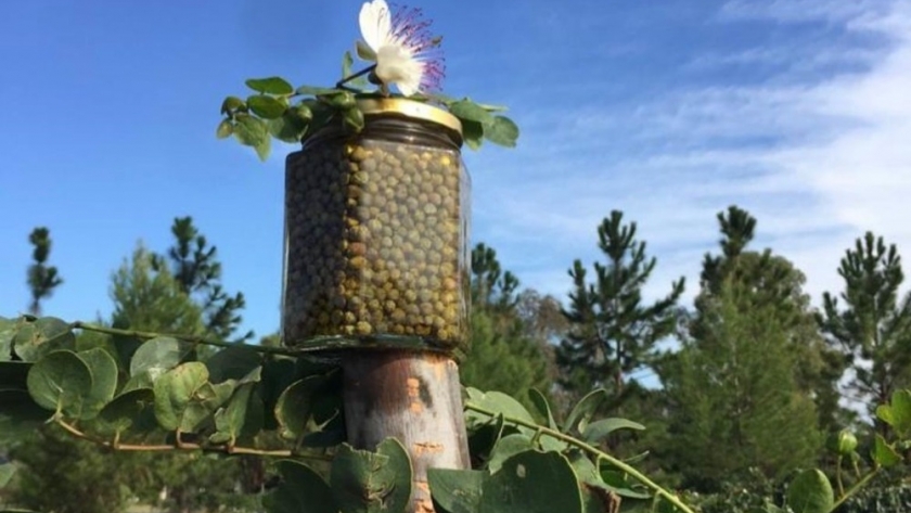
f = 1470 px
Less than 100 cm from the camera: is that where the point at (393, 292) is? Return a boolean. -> True
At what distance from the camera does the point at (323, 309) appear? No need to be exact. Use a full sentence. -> Relative to the camera, the point at (323, 309) sits at a depth of 77 cm.
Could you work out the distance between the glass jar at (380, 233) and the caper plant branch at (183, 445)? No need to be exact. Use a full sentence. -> The glass jar at (380, 233) and the caper plant branch at (183, 445) sit about 16 cm from each other.
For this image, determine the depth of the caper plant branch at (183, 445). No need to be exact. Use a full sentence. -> From the viewpoint of this photo, the caper plant branch at (183, 445) is 79 cm away.
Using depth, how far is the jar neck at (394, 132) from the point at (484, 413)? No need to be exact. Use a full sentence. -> As the crow flies, the jar neck at (394, 132) to the point at (484, 413) is 18 cm.
